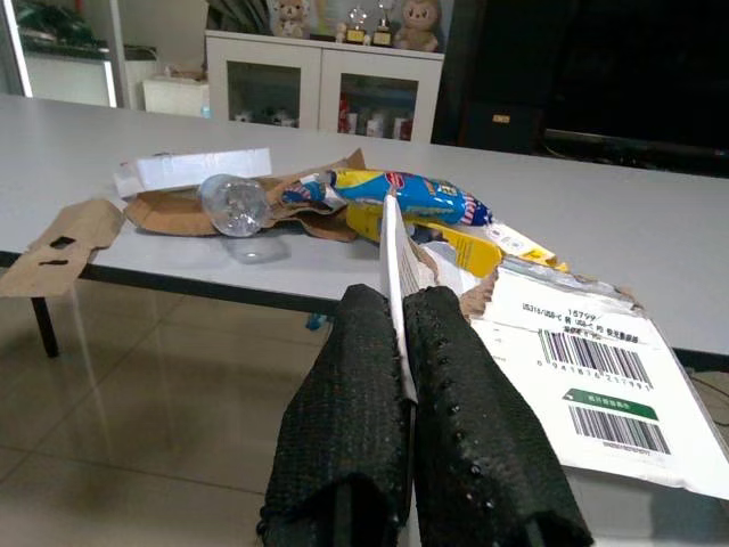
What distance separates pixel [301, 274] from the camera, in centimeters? 39.4 centimeters
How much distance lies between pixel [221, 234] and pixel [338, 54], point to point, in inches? 41.4 inches
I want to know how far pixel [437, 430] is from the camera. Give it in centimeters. 6.2 centimeters
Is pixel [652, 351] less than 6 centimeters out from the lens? no
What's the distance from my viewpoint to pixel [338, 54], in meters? 1.320 meters
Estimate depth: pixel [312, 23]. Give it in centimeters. 151.4 centimeters
